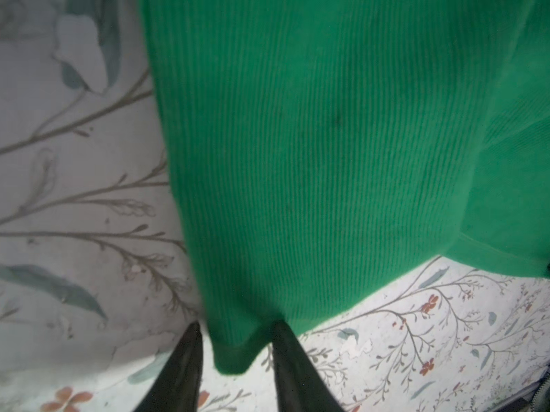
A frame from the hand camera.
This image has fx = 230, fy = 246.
Estimate the distance from the camera to the spot at (484, 340). No need to be exact. Say it as you would aloud.
Answer:
two hundred fifty-seven millimetres
What distance separates the spot at (493, 175) from the camera? No need to be exact. Say it as you would aloud.
Answer:
one hundred forty-two millimetres
Please report the distance between the lens and the spot at (286, 111). No need to be exact. Say it as you would aloud.
Answer:
seventy-two millimetres
